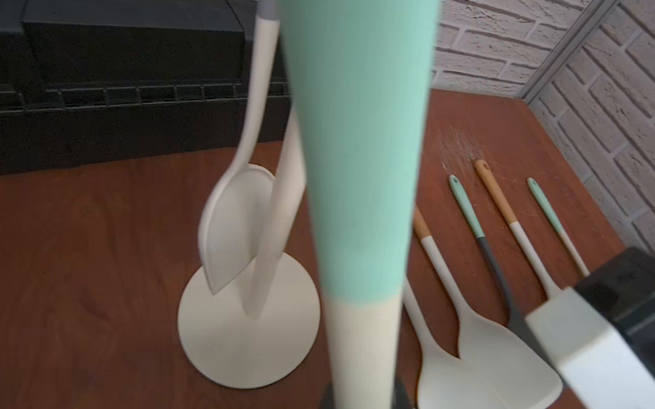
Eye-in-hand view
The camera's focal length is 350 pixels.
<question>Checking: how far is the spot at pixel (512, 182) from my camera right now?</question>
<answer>61 cm</answer>
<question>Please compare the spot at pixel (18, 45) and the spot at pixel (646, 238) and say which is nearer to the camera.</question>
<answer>the spot at pixel (18, 45)</answer>
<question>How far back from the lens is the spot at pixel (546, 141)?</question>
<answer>72 cm</answer>
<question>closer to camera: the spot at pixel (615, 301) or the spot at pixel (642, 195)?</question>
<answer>the spot at pixel (615, 301)</answer>
